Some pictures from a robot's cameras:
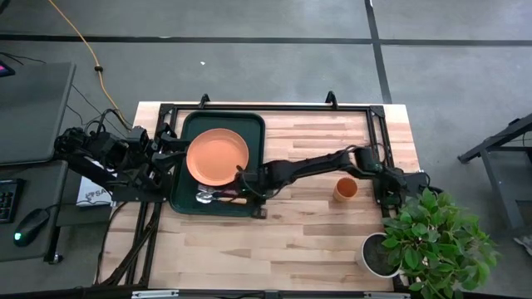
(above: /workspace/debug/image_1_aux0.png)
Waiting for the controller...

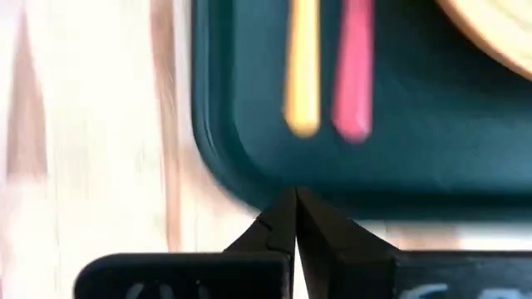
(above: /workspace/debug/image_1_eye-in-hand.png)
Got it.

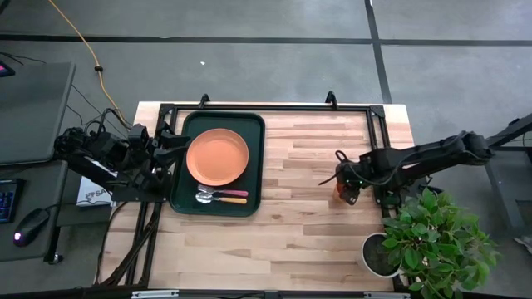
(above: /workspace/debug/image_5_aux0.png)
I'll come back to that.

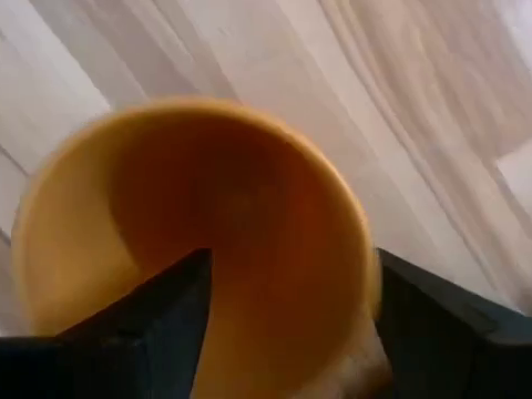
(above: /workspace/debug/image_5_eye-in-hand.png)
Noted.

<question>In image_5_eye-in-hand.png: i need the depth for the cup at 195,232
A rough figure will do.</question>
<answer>0.16 meters.</answer>
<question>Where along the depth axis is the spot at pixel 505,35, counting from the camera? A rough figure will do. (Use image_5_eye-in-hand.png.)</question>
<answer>0.16 meters.</answer>
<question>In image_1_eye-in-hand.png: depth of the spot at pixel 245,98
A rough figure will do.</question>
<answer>0.16 meters.</answer>
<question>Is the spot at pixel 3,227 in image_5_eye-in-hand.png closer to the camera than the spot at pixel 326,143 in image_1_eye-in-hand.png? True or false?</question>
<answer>False.</answer>
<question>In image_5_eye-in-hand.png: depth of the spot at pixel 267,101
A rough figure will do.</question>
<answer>0.17 meters.</answer>
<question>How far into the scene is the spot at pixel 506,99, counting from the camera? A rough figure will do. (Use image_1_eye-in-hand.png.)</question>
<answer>0.15 meters.</answer>
